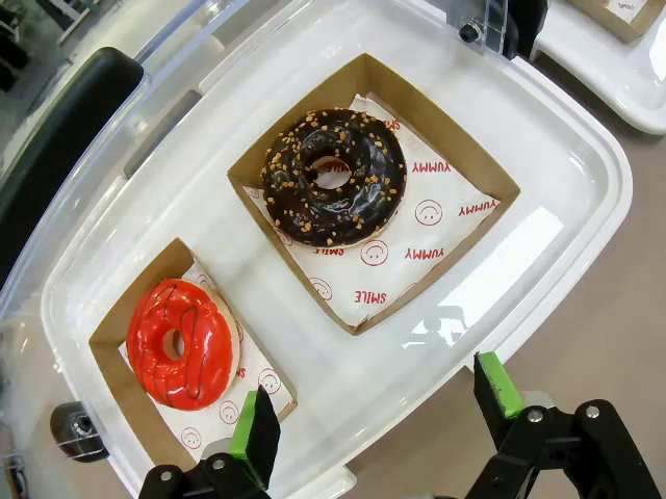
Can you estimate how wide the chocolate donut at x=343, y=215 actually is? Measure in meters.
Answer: 0.089 meters.
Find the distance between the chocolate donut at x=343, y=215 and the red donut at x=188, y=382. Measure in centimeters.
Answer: 15.0 centimeters.
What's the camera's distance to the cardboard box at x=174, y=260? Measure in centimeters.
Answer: 25.6 centimeters.
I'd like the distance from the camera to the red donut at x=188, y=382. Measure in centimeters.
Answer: 23.1 centimeters.
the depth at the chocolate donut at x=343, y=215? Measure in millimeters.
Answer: 221 millimeters.
